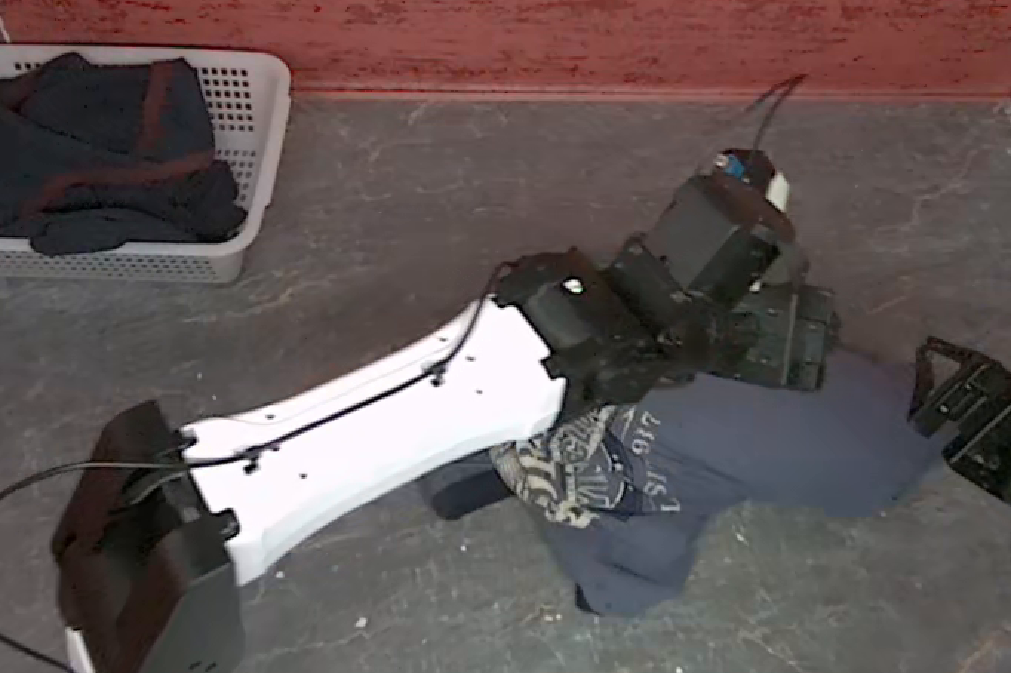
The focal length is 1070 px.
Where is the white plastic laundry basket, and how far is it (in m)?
(73, 160), 1.070 m
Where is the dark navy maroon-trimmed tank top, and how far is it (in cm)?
(73, 156), 107.5 cm
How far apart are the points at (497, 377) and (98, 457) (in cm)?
18.8
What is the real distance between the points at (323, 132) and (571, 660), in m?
0.625
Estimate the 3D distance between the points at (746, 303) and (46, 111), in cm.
75.7
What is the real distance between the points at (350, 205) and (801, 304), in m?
0.570
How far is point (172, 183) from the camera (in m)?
1.098
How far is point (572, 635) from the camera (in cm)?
85.8
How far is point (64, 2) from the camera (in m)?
1.170
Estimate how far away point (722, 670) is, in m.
0.845
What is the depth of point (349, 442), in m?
0.489
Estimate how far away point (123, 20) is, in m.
1.191
